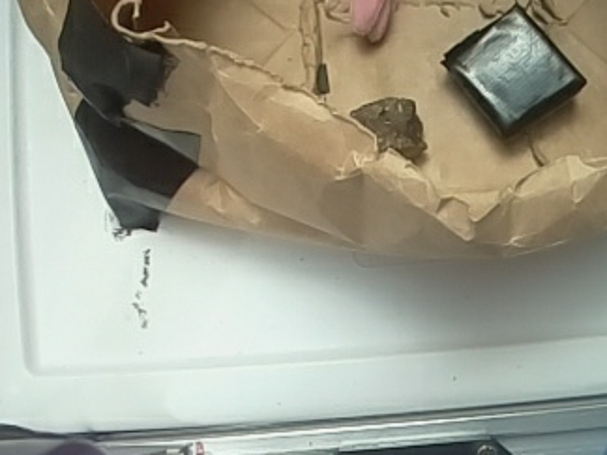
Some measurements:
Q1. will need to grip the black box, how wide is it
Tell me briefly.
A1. Around 4.2 centimeters across.

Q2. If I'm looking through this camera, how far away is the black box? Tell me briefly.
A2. About 26.4 centimeters from the camera.

